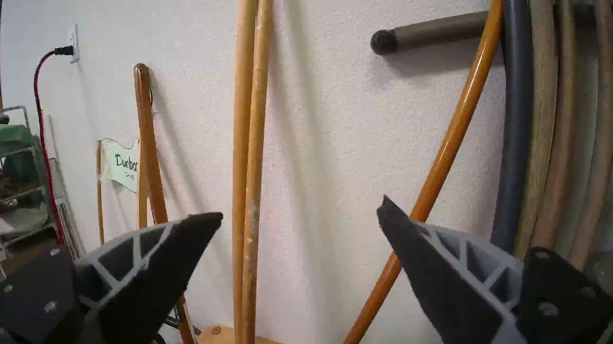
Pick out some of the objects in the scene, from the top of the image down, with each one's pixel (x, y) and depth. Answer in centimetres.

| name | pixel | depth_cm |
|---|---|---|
| white wall outlet | [73, 35] | 68.6 |
| white sign | [121, 163] | 70.2 |
| wooden pole | [142, 190] | 58.2 |

